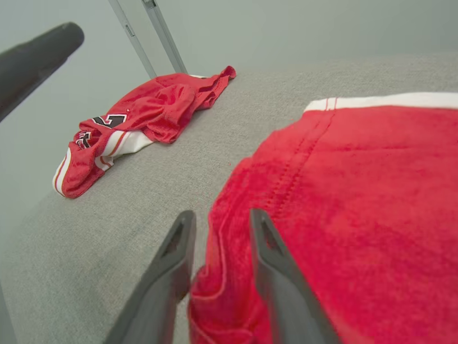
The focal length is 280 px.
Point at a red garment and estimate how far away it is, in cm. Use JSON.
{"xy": [149, 117], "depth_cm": 37.4}
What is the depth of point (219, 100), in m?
0.391
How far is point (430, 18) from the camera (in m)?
0.479
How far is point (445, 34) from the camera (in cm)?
47.8
